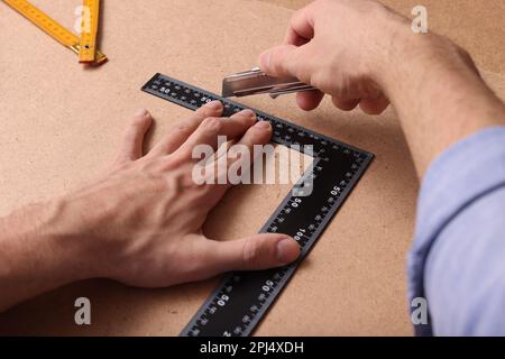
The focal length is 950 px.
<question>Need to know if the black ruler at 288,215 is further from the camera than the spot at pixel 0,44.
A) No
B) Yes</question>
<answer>A</answer>
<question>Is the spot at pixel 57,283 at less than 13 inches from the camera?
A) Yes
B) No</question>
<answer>B</answer>
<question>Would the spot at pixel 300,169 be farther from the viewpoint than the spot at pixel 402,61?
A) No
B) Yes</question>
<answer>B</answer>
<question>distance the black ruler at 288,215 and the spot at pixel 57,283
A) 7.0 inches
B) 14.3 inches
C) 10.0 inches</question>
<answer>A</answer>
